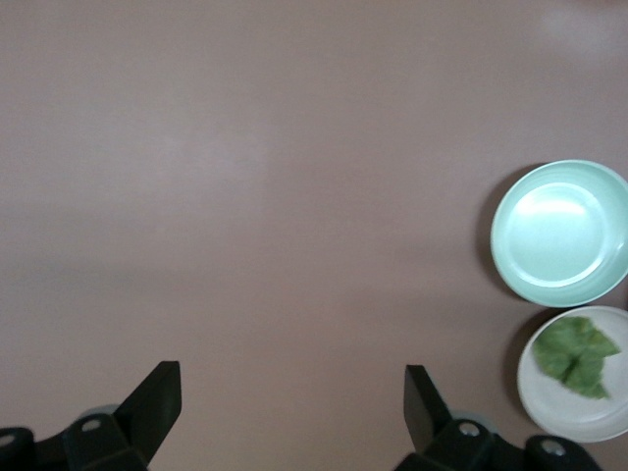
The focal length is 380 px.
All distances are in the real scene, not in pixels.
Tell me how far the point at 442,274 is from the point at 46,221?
0.579m

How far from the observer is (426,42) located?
508 millimetres

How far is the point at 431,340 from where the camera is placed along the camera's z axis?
0.553 meters

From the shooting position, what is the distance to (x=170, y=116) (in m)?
0.529

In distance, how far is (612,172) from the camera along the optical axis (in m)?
0.497

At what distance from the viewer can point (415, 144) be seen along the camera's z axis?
0.523 metres

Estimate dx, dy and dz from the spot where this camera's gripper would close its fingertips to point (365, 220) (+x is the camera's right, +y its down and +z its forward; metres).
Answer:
(0.078, -0.090, 0.373)

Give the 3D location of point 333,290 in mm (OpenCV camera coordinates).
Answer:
(23, 74, 549)

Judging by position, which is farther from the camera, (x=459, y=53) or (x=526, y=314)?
(x=526, y=314)

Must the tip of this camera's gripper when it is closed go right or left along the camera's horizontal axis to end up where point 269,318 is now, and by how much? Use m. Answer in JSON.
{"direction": "left", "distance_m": 0.059}

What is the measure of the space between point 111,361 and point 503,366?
0.586 metres

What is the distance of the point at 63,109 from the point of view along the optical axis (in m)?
0.532

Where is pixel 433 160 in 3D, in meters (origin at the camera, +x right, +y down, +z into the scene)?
(0.161, -0.110, 0.525)

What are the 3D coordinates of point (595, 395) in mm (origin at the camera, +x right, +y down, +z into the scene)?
(397, 223, 539)

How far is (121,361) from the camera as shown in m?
0.571

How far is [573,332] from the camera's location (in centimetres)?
52.3

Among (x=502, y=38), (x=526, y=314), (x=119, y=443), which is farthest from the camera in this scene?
(x=526, y=314)

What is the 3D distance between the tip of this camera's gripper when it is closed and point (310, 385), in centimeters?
43.0

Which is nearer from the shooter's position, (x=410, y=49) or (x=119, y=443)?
(x=119, y=443)

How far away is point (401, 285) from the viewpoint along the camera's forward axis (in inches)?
21.48

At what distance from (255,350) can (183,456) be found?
0.208 meters

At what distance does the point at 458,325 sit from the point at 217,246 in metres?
0.367

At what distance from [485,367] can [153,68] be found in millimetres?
637

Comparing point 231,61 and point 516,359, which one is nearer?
point 231,61

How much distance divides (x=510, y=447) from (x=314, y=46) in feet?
1.712

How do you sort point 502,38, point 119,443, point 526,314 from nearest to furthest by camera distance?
point 119,443
point 502,38
point 526,314

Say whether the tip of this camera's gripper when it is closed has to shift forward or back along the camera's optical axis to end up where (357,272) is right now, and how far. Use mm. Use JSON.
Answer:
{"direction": "forward", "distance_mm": 381}
